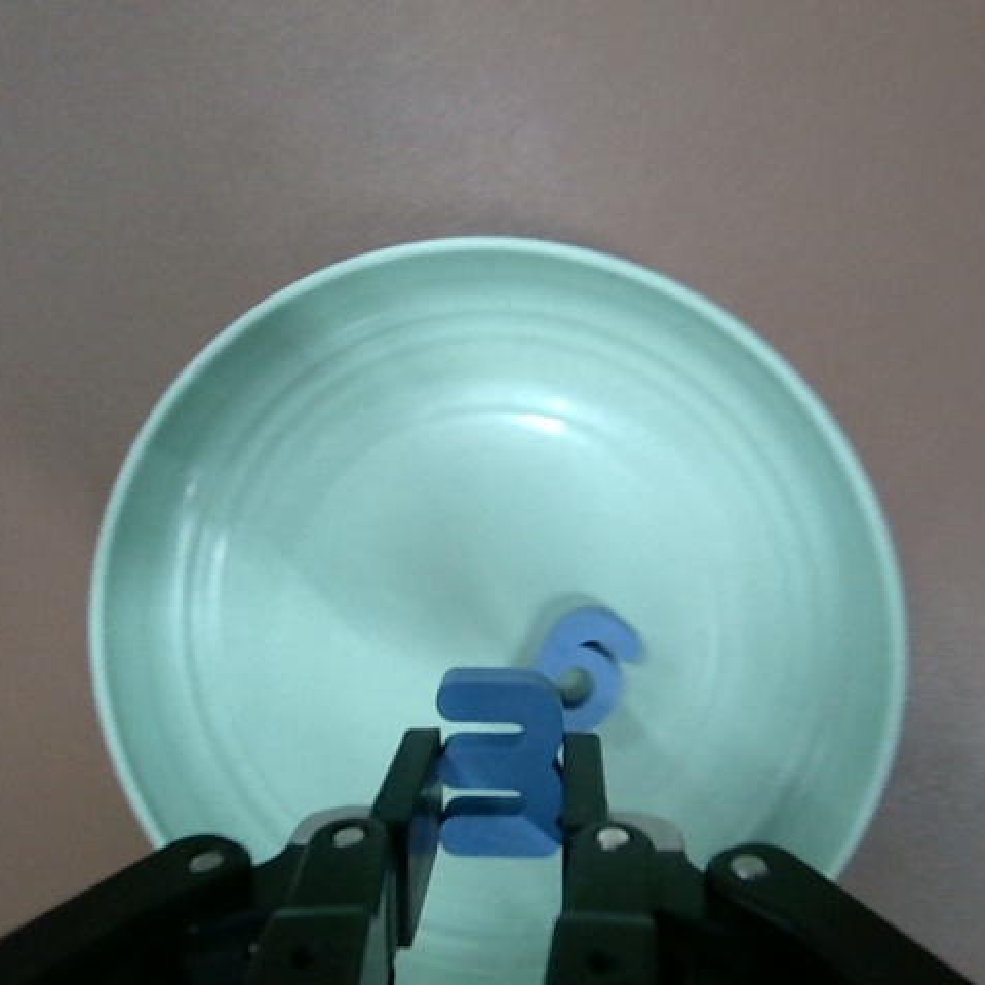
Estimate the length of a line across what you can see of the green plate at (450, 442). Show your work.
True size ~ 19.0 cm
Edge pixels: (101, 539), (893, 562)
Size in the image = sqrt((893 - 101)**2 + (562 - 539)**2) = 792 px
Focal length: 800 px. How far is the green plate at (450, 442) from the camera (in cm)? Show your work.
Depth = focal length * true size / size in the image = 800 * 19.0 / 792 = 19.2 cm
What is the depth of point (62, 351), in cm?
22.2
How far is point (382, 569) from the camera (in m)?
0.215
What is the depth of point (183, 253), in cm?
21.7
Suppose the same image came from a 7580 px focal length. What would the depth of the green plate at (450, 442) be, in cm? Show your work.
Depth = focal length * true size / size in the image = 7580 * 19.0 / 792 = 181.8 cm
